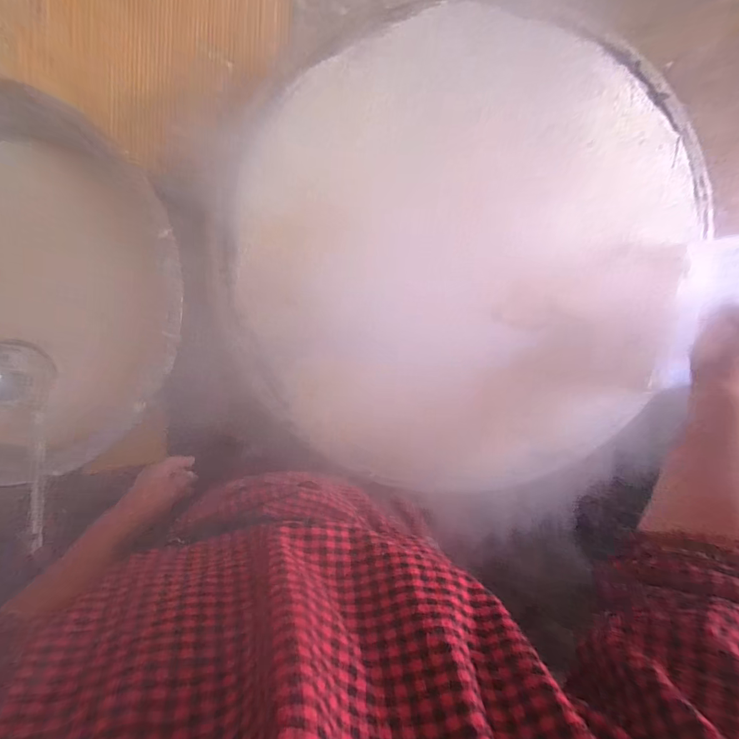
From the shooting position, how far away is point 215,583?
21.4cm

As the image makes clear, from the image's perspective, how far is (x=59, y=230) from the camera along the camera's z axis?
72.6 centimetres

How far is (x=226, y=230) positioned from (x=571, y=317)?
456 millimetres

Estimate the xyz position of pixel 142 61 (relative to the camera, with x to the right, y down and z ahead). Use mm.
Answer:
(-395, -529, 669)

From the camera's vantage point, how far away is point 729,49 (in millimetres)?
1310

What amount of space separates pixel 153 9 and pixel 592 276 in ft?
2.71

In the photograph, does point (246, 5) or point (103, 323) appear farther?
point (103, 323)

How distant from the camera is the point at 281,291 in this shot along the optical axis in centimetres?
51.4

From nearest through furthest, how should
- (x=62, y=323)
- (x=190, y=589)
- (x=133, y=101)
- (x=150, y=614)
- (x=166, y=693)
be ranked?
1. (x=166, y=693)
2. (x=150, y=614)
3. (x=190, y=589)
4. (x=133, y=101)
5. (x=62, y=323)

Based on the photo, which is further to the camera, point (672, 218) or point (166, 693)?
point (672, 218)

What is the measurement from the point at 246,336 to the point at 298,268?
114mm

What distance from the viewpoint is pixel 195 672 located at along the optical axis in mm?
161

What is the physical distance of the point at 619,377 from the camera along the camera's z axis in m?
0.55

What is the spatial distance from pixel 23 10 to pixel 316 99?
614 millimetres

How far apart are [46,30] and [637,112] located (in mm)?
929

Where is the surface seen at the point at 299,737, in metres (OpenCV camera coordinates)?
(-0.022, 0.114, 0.113)

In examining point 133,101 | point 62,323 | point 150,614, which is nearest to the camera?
point 150,614

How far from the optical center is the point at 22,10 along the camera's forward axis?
64.7 cm

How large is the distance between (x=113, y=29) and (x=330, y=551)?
3.027 feet

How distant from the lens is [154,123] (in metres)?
0.66

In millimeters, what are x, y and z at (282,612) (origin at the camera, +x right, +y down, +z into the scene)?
(-39, 107, 163)

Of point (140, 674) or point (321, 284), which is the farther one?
point (321, 284)

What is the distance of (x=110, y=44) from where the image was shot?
66.9 centimetres
